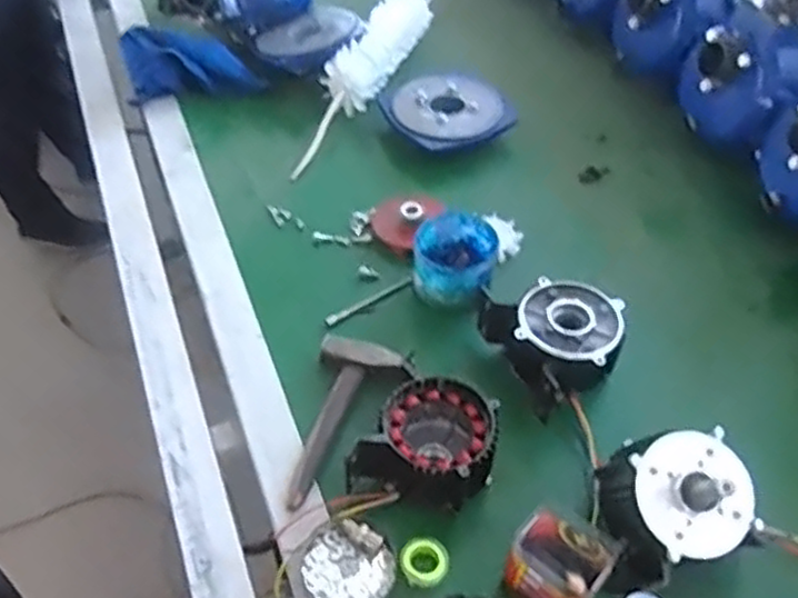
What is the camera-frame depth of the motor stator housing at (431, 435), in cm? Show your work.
Edges: (348, 454), (495, 454)
Actual size parallel to the image plane ≈ 17.1 cm
Size in the image = 495 − 348 = 147 px
Focal length ≈ 770 px
Depth = focal length × actual size ÷ size in the image = 770 × 17.1 ÷ 147 = 89.6 cm
